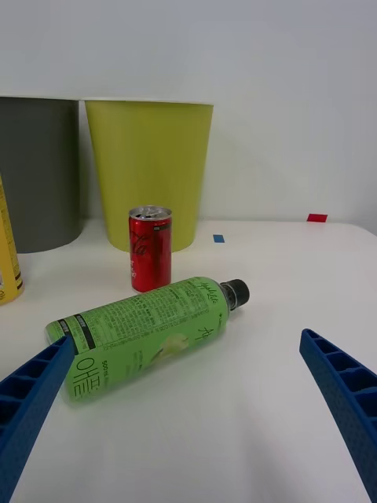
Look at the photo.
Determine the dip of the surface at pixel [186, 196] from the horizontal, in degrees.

84°

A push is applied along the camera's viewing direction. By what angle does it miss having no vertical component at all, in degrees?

25°

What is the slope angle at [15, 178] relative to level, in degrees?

87°

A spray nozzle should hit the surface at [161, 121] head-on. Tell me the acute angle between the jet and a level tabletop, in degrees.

14°

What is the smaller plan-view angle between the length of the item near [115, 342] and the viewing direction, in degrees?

54°

